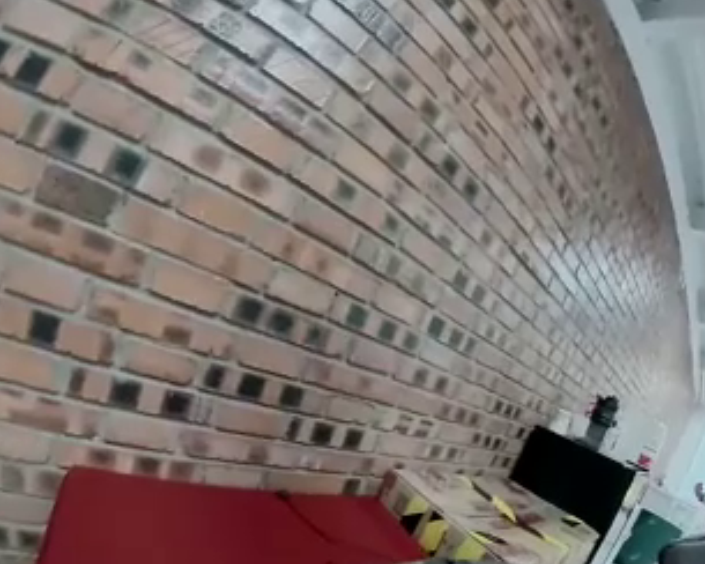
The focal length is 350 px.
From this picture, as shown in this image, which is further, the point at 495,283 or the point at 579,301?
the point at 579,301

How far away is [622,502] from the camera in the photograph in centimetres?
68.7

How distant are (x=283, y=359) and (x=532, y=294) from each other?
0.724 metres

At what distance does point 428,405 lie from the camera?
2.591ft

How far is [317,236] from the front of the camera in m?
0.620

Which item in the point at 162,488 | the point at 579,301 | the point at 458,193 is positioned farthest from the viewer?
the point at 579,301

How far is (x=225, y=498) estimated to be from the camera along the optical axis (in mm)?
526

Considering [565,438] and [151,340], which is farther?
[565,438]

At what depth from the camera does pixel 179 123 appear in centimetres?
50.1

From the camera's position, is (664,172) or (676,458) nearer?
(664,172)

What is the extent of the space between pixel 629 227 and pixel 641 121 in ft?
1.491

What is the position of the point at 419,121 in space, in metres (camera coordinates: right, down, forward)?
(0.116, -0.314, 0.681)

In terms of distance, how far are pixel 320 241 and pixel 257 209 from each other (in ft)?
0.375

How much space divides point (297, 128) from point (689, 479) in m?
6.094

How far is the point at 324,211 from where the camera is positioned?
61.9cm

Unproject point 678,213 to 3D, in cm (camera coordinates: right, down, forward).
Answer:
(180.1, -54.4, 154.0)

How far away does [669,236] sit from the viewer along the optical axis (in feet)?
4.985

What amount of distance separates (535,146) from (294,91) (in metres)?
0.621

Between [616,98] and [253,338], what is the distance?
1.381 metres

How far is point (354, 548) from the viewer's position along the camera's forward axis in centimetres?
48.2

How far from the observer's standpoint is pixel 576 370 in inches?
46.08

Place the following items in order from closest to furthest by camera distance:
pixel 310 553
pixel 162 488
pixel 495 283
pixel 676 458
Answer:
pixel 310 553, pixel 162 488, pixel 495 283, pixel 676 458

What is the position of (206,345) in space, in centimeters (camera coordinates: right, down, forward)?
(-22.9, 8.9, 54.9)
